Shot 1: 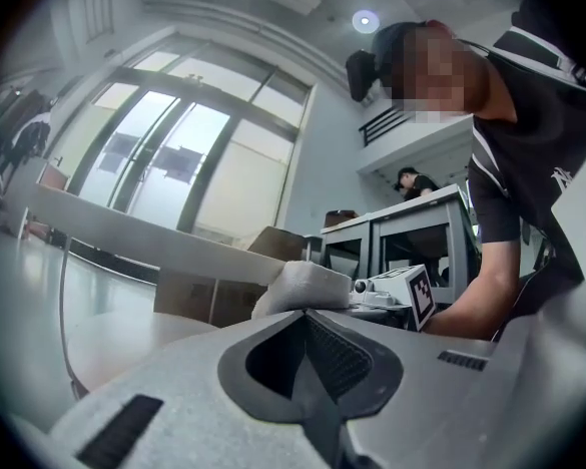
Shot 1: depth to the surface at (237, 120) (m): 1.90
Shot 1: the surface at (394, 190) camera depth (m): 3.04
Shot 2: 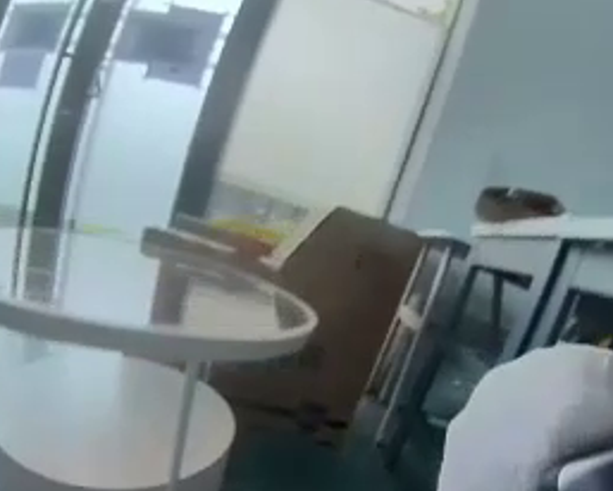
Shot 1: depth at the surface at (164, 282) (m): 0.54
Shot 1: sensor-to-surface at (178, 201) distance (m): 1.44
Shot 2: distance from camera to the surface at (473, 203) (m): 1.74
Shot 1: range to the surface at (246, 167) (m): 1.90
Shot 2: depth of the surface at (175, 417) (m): 0.60
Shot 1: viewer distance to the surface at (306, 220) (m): 1.88
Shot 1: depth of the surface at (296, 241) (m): 0.95
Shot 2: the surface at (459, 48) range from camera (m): 1.75
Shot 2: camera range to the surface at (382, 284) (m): 1.00
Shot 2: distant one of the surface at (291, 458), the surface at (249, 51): surface at (249, 51)
